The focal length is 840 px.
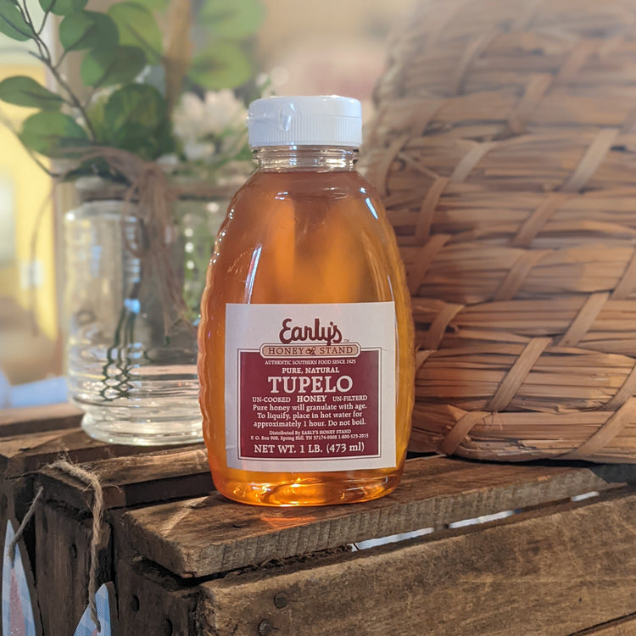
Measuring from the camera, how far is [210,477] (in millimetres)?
497

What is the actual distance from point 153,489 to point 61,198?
32.3 inches

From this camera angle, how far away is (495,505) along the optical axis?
474 millimetres

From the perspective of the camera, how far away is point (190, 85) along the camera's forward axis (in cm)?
66

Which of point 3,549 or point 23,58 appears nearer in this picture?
point 3,549

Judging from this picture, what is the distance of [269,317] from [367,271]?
6 cm

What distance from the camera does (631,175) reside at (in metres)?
0.51

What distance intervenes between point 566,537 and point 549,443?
6 centimetres

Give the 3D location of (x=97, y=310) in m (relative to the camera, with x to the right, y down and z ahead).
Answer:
(-0.16, -0.01, 0.63)

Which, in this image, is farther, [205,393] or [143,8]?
[143,8]

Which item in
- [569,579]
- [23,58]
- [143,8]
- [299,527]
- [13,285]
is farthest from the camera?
[13,285]

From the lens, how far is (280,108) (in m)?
0.42

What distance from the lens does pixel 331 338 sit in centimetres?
42

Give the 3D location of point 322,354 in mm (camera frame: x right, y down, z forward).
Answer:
(2, 18, 415)

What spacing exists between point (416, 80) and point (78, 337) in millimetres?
307

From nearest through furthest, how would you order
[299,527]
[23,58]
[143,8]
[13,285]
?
[299,527], [143,8], [23,58], [13,285]

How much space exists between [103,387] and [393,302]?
245mm

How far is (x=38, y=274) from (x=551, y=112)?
1.19m

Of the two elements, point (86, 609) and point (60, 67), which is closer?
point (86, 609)

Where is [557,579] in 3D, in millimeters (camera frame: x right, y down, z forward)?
(136, 149, 480)

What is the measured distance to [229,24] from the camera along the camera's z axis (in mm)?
646

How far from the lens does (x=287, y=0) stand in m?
1.26

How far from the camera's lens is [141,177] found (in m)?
0.59
